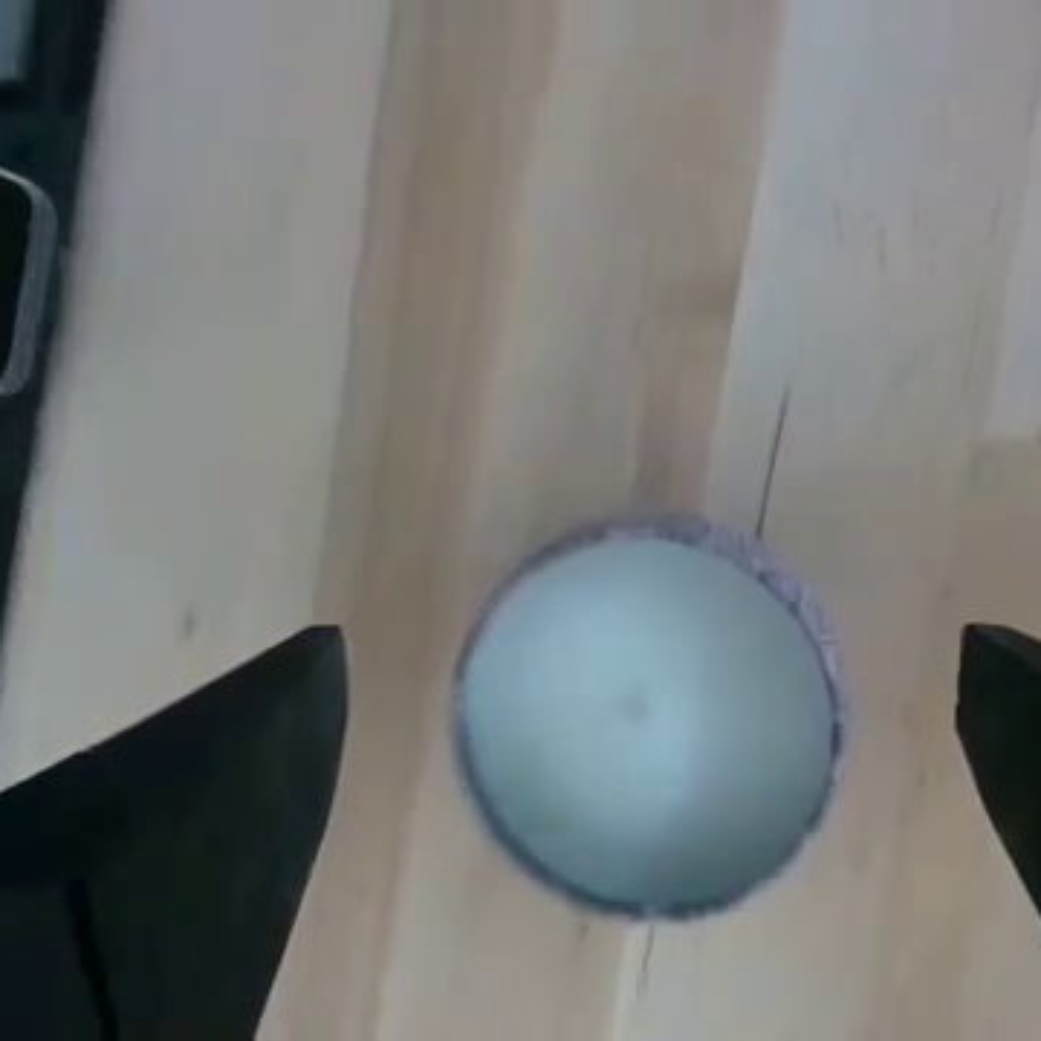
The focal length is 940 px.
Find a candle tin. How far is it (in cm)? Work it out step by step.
Pixel: (649, 756)
Opposite edges: (649, 521), (649, 920)
Size in the image = 920 − 521 = 399 px
True size ≈ 5.9 cm
Depth = focal length × true size / size in the image = 940 × 5.9 / 399 = 13.9 cm
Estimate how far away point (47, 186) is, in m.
0.195
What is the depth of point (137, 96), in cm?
19.7
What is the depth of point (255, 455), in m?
0.189
